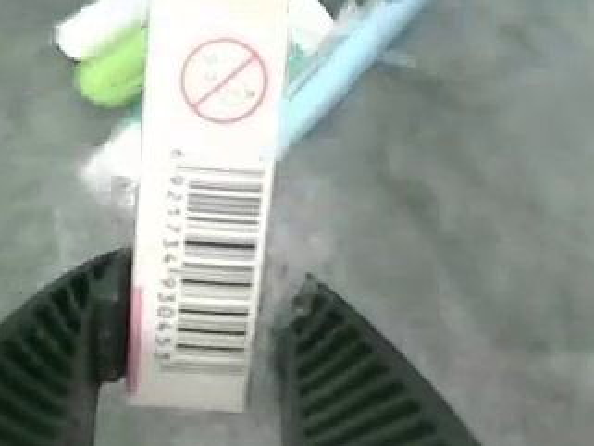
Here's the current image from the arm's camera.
Depth of the point at (226, 371) from the viewer in metres? A rough figure will do.
=> 0.12
Checking: how far is the white eraser at pixel (215, 167) from the pale blue pen at pixel (415, 0) in metres? A rough figure will do.
=> 0.15
Tell me how much more distant the point at (439, 136) is than the point at (211, 36). Measure in metres. A rough figure will do.
=> 0.15
Answer this for the image: the white eraser at pixel (215, 167) closer to the camera than the pale blue pen at pixel (415, 0)? (Y/N)
=> Y.
Along the viewing direction, how far away is the point at (506, 245) in metres? A rough figure will do.
=> 0.26
